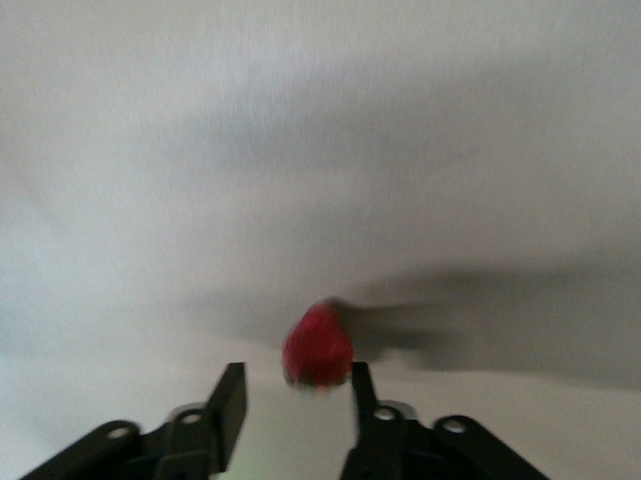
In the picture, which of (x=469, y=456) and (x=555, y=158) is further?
(x=555, y=158)

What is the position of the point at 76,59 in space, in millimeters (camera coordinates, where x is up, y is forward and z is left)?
(86, 180, 116)

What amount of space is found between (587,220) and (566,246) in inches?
0.43

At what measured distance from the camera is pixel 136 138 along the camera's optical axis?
0.19 metres

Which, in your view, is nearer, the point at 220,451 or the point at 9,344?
the point at 220,451

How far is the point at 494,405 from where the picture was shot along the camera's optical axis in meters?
0.17

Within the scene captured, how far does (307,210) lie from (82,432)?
0.36 metres

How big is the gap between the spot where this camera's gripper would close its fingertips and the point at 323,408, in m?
0.06

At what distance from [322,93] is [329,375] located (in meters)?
0.11

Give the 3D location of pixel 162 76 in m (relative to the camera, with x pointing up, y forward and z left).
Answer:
(0.071, 0.166, 0.069)

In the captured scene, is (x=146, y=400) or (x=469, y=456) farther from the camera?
(x=146, y=400)

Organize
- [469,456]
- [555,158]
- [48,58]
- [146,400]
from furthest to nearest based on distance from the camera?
[146,400] → [48,58] → [555,158] → [469,456]

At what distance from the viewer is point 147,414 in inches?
11.90

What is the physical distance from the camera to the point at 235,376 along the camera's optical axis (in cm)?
14.6

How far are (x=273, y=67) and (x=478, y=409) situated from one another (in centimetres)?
16.8

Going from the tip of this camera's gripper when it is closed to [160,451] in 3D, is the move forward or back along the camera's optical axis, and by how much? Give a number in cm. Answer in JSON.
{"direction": "back", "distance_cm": 5.8}

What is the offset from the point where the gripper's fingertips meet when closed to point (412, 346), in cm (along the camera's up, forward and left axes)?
(1.3, 0.7, -5.0)

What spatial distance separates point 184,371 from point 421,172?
20.4cm

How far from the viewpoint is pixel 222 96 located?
158mm

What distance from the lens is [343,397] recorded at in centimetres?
20.1

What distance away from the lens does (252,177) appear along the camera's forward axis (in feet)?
0.55

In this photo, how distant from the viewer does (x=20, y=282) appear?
292 mm

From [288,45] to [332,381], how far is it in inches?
5.12

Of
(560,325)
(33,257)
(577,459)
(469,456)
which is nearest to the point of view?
(469,456)

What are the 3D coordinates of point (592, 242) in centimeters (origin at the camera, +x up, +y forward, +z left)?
(0.0, 12.7, -8.9)

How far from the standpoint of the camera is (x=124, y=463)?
10.1 centimetres

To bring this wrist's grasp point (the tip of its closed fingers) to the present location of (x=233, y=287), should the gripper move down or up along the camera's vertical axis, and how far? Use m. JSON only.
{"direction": "up", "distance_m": 0.036}
